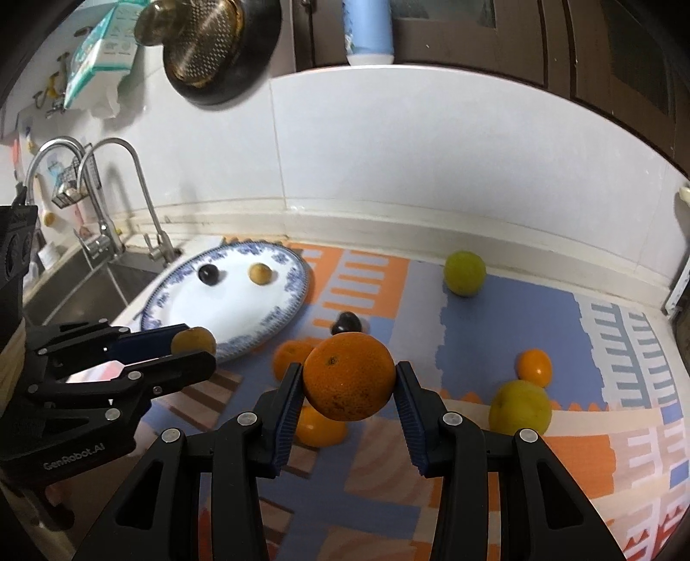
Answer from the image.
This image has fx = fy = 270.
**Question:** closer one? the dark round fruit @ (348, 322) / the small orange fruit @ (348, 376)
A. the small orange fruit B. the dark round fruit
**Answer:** A. the small orange fruit

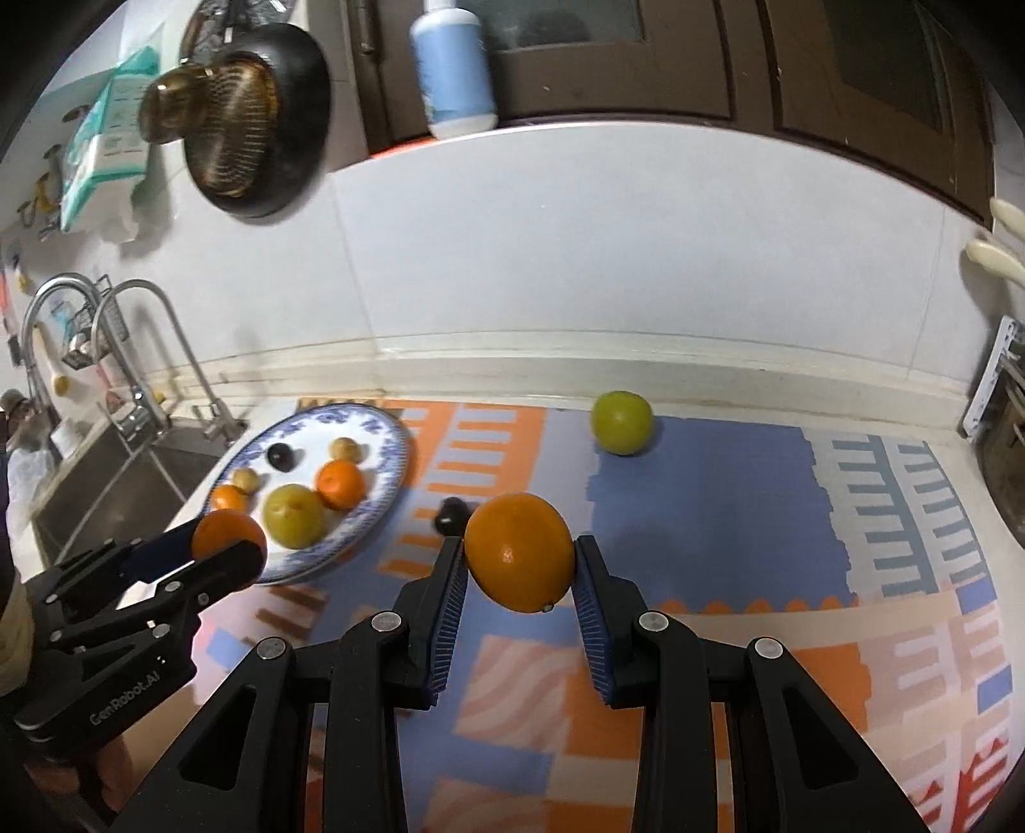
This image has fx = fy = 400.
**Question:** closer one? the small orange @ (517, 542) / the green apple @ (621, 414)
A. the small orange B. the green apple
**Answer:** A. the small orange

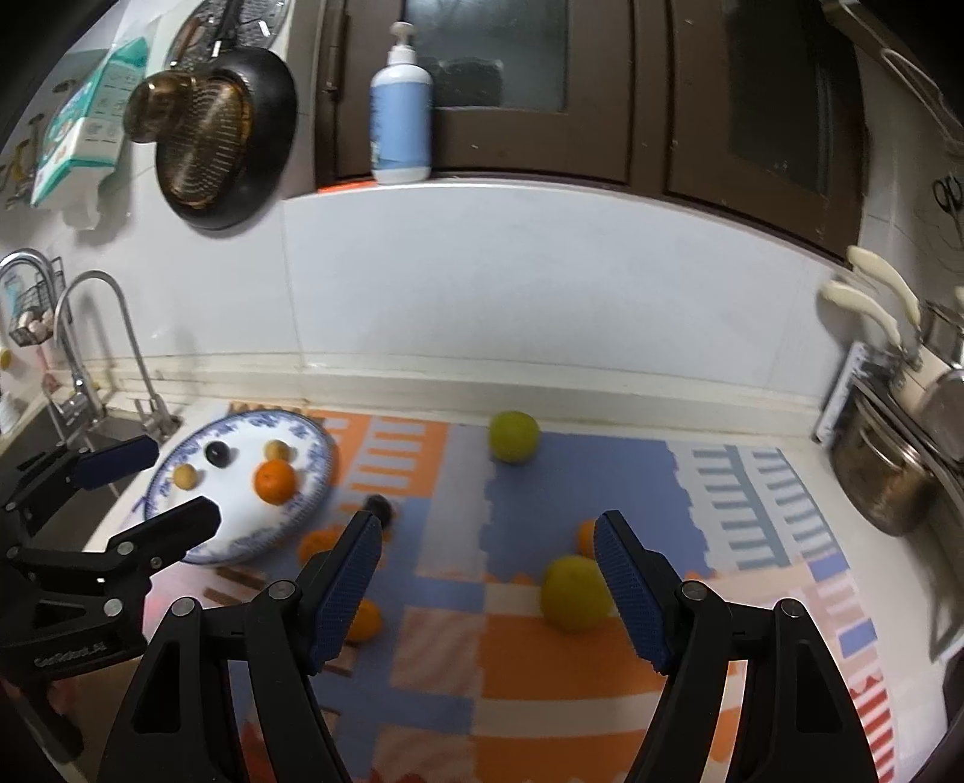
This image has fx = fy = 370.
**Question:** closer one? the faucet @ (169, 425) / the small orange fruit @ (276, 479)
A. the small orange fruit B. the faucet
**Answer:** A. the small orange fruit

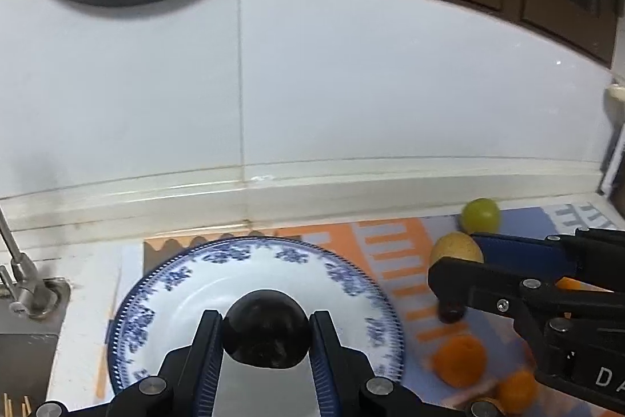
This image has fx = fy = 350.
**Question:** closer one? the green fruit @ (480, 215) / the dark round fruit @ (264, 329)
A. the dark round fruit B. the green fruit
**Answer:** A. the dark round fruit

